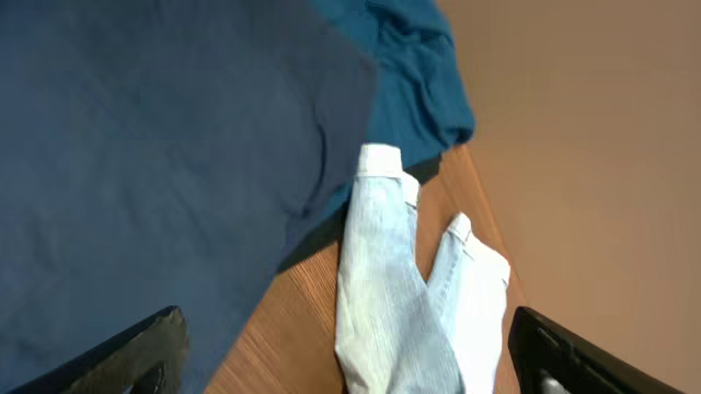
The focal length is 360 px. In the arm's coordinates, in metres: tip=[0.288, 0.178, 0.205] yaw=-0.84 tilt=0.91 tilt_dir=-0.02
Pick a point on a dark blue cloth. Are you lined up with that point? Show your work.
Dark blue cloth: at (186, 104)
Where the gripper would land if it went straight down: (160, 279)
Offset right in the picture ≈ 0.003 m
Offset up in the picture ≈ 0.121 m
Picture right, in the arm's axes = (cos(yaw), sin(yaw)) = (cos(-0.84), sin(-0.84)) = (0.667, -0.745)
Picture up, in the arm's axes = (-sin(yaw), cos(yaw)) = (0.745, 0.667)
Move = offset right × picture right + offset up × picture up = 0.003 × (0.667, -0.745) + 0.121 × (0.745, 0.667) = (0.092, 0.078) m
Goal = tip + move = (0.288, 0.178) + (0.092, 0.078) = (0.380, 0.256) m
Distance to move = √(0.092² + 0.078²) = 0.121 m
Lined up (within 0.02 m)? 0.121 ≥ 0.02, so no
